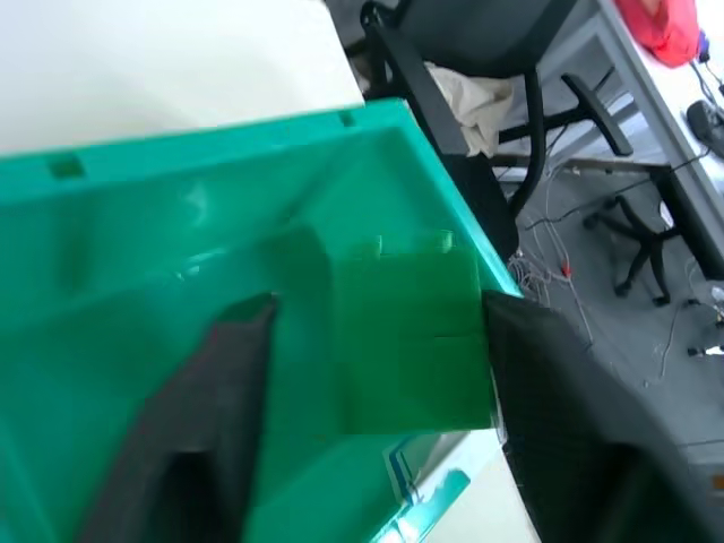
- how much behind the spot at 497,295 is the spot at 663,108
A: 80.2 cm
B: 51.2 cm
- A: 80.2 cm
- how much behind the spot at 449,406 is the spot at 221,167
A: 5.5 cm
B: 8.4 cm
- A: 5.5 cm
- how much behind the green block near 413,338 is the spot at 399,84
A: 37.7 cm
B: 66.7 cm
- B: 66.7 cm
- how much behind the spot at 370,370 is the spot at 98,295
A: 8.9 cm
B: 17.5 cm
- A: 8.9 cm
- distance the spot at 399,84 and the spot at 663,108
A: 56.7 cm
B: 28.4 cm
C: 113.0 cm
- A: 56.7 cm
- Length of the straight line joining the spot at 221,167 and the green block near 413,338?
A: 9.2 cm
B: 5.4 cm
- A: 9.2 cm
